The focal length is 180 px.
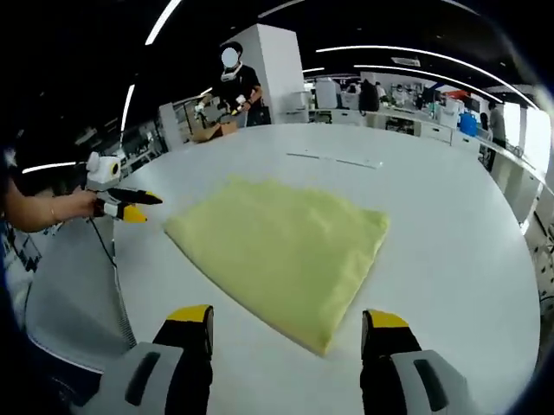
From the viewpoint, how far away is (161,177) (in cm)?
67.8

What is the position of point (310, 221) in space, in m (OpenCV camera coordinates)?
(0.038, -0.004, 0.271)

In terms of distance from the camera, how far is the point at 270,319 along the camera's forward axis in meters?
0.167

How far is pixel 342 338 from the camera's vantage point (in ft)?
0.459

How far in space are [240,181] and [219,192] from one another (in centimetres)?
5.9

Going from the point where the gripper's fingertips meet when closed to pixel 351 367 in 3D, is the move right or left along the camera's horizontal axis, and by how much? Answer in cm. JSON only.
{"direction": "right", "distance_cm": 4.7}

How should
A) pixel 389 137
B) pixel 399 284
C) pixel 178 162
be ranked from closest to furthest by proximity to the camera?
pixel 399 284, pixel 389 137, pixel 178 162

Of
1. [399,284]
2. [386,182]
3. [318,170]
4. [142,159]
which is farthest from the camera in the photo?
[142,159]

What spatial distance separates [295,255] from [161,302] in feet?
0.642

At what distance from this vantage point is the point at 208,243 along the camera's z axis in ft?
0.893

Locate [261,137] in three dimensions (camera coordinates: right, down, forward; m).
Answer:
(-0.123, -0.466, 0.888)

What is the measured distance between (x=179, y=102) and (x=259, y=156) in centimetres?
553.5

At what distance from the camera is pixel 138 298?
19.5cm

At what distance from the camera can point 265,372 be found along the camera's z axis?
12.3 centimetres

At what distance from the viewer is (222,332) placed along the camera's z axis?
15.8 cm

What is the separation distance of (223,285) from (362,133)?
2.756 ft

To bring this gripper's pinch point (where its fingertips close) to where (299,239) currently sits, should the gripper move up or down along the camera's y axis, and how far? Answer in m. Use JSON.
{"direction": "up", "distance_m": 0.035}

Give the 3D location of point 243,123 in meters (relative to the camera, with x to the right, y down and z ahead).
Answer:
(-0.364, -0.895, 1.406)

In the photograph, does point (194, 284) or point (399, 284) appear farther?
point (194, 284)

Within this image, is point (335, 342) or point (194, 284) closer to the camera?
point (335, 342)

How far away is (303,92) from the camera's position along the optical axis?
207.1 centimetres

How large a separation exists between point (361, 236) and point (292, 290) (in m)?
0.116

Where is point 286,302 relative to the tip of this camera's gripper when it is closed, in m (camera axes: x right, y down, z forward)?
(-0.010, 0.026, 0.053)

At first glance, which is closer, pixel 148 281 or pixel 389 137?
pixel 148 281

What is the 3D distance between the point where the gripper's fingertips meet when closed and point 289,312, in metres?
0.054

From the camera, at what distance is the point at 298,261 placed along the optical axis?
0.221 metres

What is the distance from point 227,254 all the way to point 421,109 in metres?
6.217
